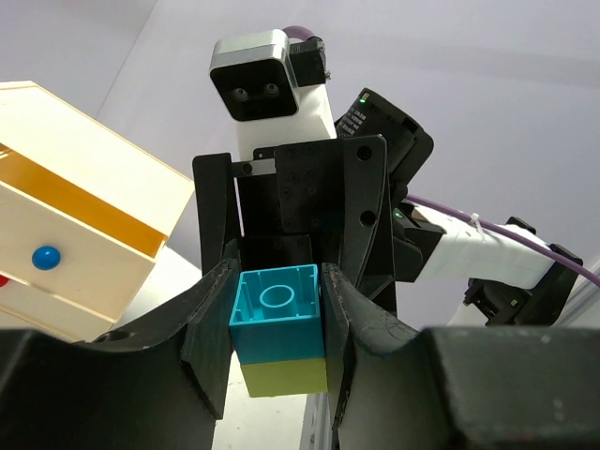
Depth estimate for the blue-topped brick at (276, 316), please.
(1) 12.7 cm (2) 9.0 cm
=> 1
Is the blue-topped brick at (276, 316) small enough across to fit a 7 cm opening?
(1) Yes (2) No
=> 1
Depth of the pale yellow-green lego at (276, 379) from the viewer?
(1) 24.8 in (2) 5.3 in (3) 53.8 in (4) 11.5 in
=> 2
